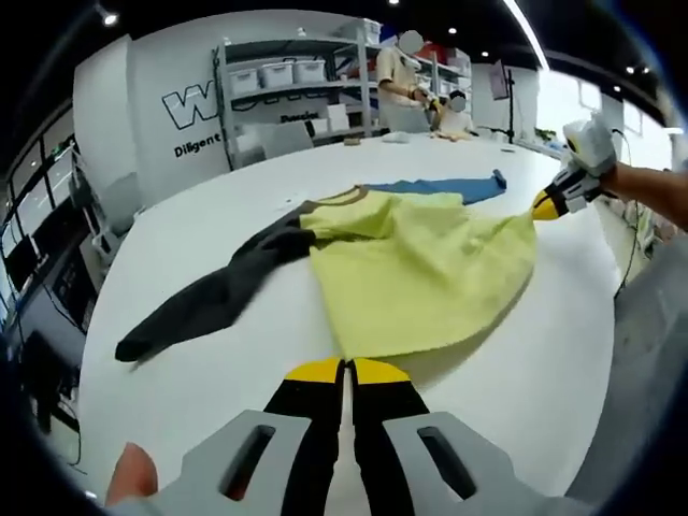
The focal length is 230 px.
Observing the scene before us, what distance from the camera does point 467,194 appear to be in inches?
16.66

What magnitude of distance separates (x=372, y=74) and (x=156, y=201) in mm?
3019

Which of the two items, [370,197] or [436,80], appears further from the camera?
[436,80]

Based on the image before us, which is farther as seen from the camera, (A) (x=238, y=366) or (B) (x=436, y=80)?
(B) (x=436, y=80)

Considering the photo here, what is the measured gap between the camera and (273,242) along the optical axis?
27.2 centimetres

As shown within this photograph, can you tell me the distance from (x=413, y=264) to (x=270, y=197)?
386mm

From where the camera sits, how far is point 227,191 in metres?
0.587

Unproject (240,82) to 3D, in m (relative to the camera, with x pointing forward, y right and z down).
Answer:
(1.367, -0.941, -1.519)

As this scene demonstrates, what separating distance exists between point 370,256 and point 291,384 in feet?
0.638

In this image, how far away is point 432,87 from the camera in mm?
2632

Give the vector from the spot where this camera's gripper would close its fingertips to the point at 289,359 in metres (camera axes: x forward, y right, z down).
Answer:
(0.051, -0.048, 0.036)

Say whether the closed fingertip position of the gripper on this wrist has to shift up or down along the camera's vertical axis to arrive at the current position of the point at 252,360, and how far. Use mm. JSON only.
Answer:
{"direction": "down", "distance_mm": 40}

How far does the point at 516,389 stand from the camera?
12.4 centimetres

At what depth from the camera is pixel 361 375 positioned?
0.090 meters

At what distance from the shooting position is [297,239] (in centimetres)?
28.7

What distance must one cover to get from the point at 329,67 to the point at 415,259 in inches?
125.67

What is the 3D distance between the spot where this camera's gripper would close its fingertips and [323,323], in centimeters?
8.4

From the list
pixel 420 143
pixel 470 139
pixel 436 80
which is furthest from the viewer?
pixel 436 80

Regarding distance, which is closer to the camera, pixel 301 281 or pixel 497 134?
pixel 301 281

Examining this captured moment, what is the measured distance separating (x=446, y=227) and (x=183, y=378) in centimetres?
33.5

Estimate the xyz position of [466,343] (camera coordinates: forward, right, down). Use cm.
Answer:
(17.0, 10.2, 7.4)

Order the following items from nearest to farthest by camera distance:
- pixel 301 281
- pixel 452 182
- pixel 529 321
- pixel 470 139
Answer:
pixel 529 321, pixel 301 281, pixel 452 182, pixel 470 139

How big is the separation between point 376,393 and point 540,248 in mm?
346

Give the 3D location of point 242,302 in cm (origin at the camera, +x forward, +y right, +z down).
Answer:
(21.8, -11.2, 4.7)

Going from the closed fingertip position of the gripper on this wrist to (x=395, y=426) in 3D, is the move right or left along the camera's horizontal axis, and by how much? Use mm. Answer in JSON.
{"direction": "right", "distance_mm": 17}

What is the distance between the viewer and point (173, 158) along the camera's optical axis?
1672 millimetres

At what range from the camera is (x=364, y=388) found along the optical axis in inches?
3.13
